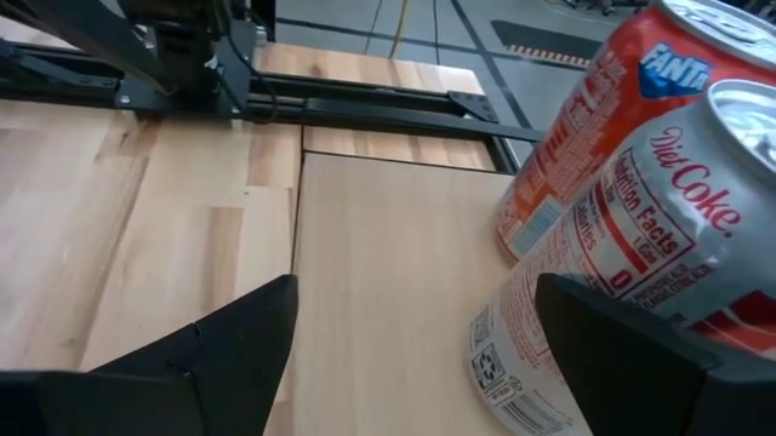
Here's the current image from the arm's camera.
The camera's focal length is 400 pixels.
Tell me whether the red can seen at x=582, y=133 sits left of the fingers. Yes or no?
no
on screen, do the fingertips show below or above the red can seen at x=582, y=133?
below
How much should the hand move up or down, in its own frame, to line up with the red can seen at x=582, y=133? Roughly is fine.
3 cm up
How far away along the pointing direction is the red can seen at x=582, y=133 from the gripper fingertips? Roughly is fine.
approximately 6 cm
